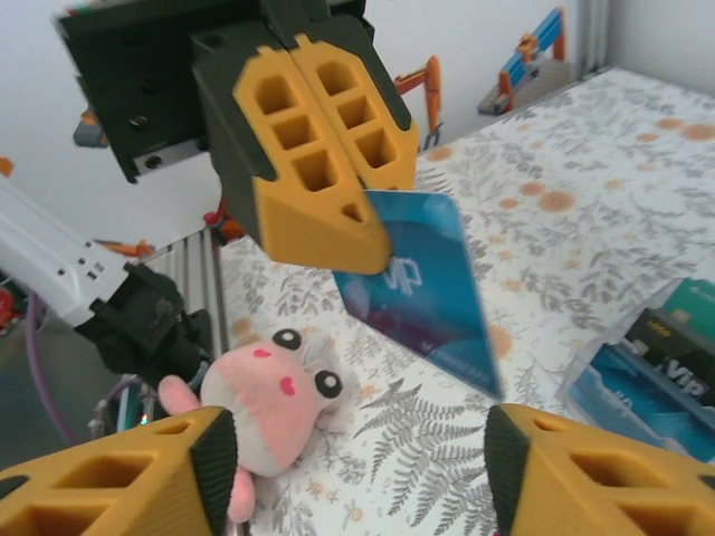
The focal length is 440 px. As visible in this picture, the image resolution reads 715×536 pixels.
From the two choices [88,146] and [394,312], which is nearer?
[394,312]

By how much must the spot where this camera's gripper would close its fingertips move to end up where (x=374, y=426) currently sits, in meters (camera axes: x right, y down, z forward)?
(0.014, 0.108, 0.300)

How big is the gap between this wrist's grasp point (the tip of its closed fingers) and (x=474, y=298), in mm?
37

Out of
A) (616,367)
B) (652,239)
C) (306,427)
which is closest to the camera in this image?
(616,367)

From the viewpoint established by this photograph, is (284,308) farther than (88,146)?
No

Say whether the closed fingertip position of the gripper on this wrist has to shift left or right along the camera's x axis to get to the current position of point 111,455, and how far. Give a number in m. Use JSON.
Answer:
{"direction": "left", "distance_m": 0.041}

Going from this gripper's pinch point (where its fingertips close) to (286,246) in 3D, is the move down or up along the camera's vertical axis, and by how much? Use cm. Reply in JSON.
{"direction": "up", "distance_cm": 4.0}

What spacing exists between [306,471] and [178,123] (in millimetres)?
327

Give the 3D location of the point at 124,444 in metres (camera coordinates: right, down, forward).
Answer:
(-0.039, 0.030, 0.073)

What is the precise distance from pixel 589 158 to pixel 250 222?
56.5 centimetres

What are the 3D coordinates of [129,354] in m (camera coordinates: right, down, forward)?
(-0.211, 0.080, 0.402)

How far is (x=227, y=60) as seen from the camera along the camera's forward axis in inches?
4.57

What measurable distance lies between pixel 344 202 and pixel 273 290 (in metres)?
0.474

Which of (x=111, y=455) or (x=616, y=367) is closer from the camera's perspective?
(x=111, y=455)

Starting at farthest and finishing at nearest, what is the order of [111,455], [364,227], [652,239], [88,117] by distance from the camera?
[88,117] > [652,239] > [364,227] > [111,455]

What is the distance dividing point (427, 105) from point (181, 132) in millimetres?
666

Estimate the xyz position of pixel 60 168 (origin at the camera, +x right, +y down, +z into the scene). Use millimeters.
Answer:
(-423, -141, 620)

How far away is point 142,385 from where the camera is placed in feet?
1.689

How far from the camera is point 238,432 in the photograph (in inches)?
14.02

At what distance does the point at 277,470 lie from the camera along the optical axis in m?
0.366

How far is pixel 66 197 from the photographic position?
0.645 meters

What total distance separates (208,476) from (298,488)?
0.331 m

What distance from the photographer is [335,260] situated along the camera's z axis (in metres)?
0.128

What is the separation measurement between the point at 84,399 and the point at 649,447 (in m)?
0.618

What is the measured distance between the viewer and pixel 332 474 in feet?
1.228

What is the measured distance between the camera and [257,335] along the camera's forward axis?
0.525 m

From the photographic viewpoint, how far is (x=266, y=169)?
113mm
